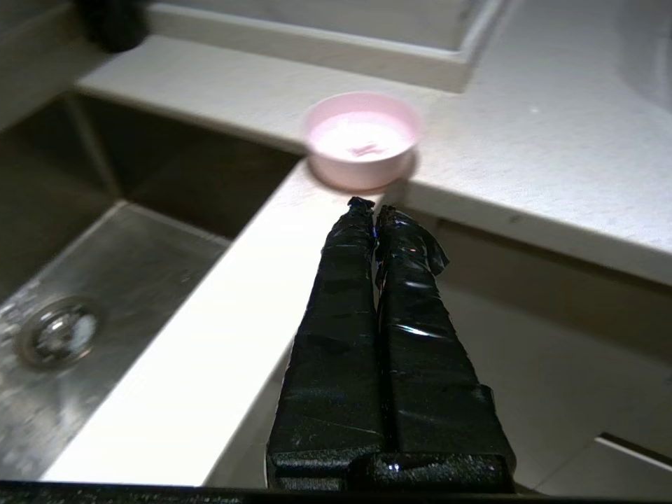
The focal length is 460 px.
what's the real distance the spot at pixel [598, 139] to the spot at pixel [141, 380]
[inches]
About 19.5 in, straight-line.
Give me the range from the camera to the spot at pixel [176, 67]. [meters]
Estimated at 0.608 m.
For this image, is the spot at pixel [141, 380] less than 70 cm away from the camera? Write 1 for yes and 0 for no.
1
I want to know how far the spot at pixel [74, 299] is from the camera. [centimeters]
About 61.0 cm from the camera.
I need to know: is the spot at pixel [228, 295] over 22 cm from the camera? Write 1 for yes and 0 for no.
1
